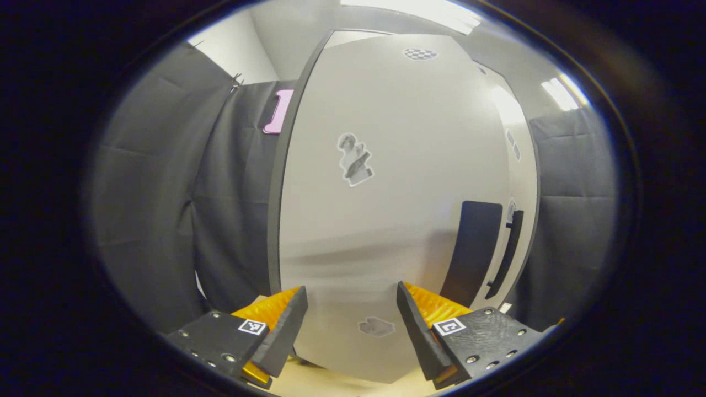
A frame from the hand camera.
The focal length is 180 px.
d(the surface at <214, 160>, the surface at <250, 123>) - 28.6 cm
the surface at <222, 207> distance to camera - 65.2 cm
the surface at <214, 160> depth from viewpoint - 64.9 cm
range the surface at <260, 216> to the surface at <266, 164> - 27.0 cm
the surface at <256, 216>–the surface at <266, 235> distance - 10.5 cm
camera depth of the surface at <250, 123> - 72.0 cm
distance camera to the surface at <260, 216> - 70.5 cm
